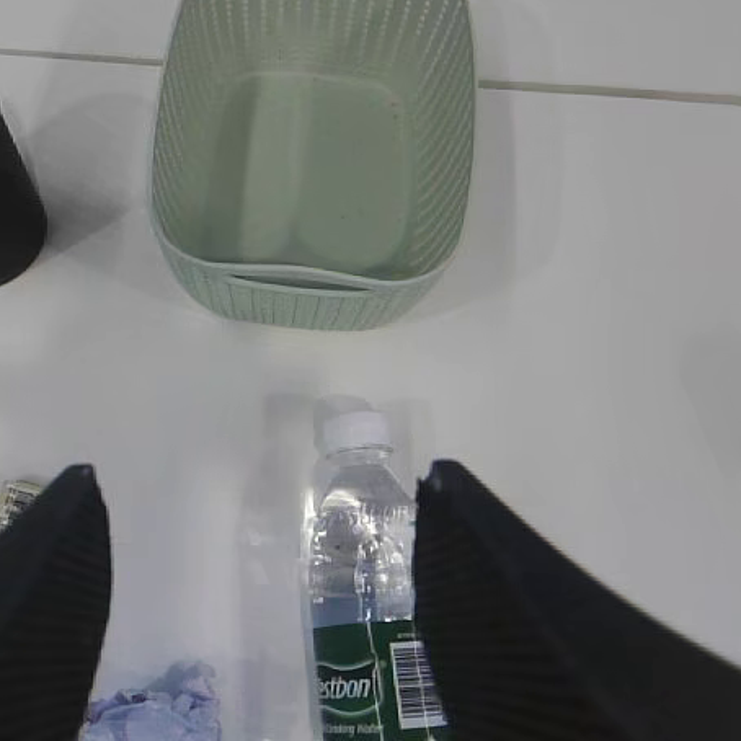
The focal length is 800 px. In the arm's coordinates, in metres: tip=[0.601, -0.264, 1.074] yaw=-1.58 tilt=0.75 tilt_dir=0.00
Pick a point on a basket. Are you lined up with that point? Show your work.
Basket: at (317, 116)
Going straight down, the gripper lands at: (250, 559)
Error right in the picture ≈ 0.043 m
Error up in the picture ≈ 0.264 m
Picture right, in the arm's axes = (cos(yaw), sin(yaw)) = (cos(-1.58), sin(-1.58)) = (-0.009, -1.000)
Picture up, in the arm's axes = (-sin(yaw), cos(yaw)) = (1.000, -0.009)
Move = error right · picture right + error up · picture up = 0.043 · (-0.009, -1.000) + 0.264 · (1.000, -0.009) = (0.264, -0.045) m
Goal = tip + move = (0.601, -0.264) + (0.264, -0.045) = (0.865, -0.309) m
Length of the move = √(0.264² + (-0.045)²) = 0.268 m
Lined up (within 0.02 m)? 0.268 ≥ 0.02, so no
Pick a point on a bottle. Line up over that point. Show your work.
Bottle: at (376, 683)
Going straight down, the gripper lands at: (250, 559)
Error right in the picture ≈ 0.049 m
Error up in the picture ≈ -0.050 m
Picture right, in the arm's axes = (cos(yaw), sin(yaw)) = (cos(-1.58), sin(-1.58)) = (-0.009, -1.000)
Picture up, in the arm's axes = (-sin(yaw), cos(yaw)) = (1.000, -0.009)
Move = error right · picture right + error up · picture up = 0.049 · (-0.009, -1.000) + (-0.050) · (1.000, -0.009) = (-0.050, -0.049) m
Goal = tip + move = (0.601, -0.264) + (-0.050, -0.049) = (0.551, -0.313) m
Length of the move = √((-0.050)² + (-0.049)²) = 0.070 m
Lined up already (within 0.02 m)? 0.070 ≥ 0.02, so no
